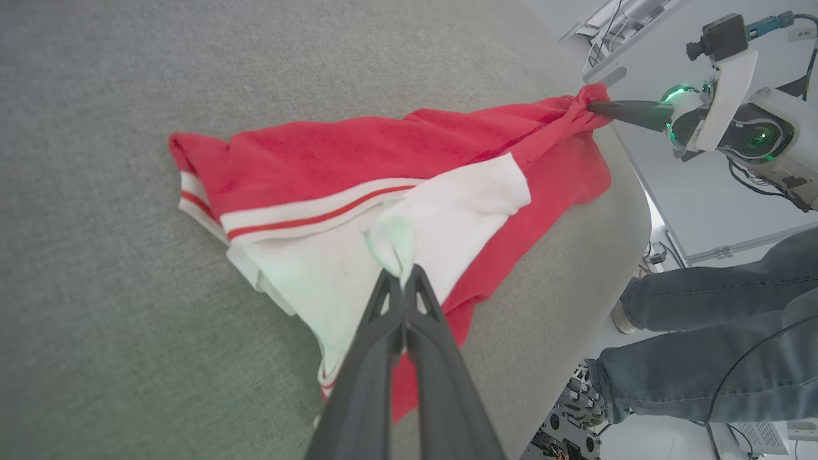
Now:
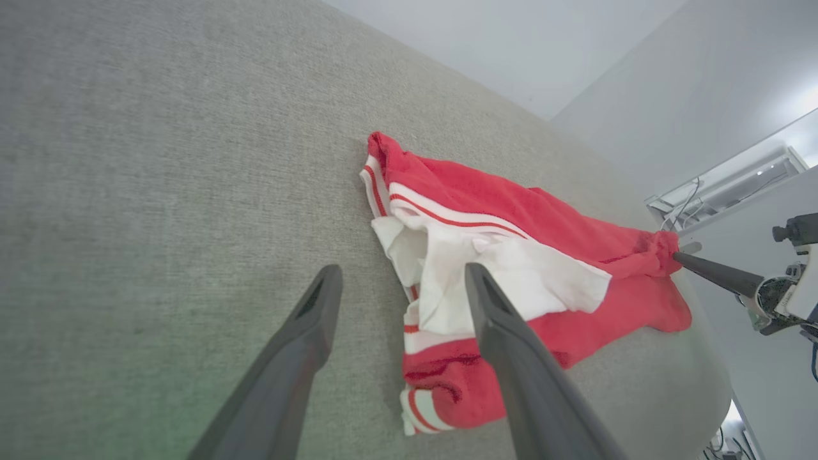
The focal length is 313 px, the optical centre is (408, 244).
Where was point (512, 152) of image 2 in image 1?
[394, 52]
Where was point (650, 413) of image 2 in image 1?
[573, 287]
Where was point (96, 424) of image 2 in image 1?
out of view
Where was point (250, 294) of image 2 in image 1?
[107, 406]
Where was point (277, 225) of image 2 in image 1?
[100, 311]
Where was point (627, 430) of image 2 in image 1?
[552, 314]
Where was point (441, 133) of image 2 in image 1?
[290, 65]
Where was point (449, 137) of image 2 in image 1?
[302, 65]
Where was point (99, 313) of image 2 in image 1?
out of view
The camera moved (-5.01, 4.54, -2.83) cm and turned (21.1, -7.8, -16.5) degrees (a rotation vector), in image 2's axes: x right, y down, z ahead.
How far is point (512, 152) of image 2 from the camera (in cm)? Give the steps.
Match in image 1: (394, 52)
Lens distortion: small
Without the rotation = (394, 52) rotated by (-21.1, 7.8, 16.5) degrees = (469, 193)
Parallax in x = 469 - 512 = -43 px
Pixels from centre = 469 - 408 = 61 px
Depth = (focal length · move right - pixels from centre · move ahead) / parallax = (313 · (-5.01) - 61 · (-2.83)) / (-43) = (-1568.13 - (-172.63)) / (-43) = -1395.5 / (-43) = 32.5 cm
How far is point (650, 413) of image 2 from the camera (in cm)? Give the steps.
Match in image 1: (573, 287)
Lens distortion: too large to triangulate
Depth by eye ≈ 27.7 cm
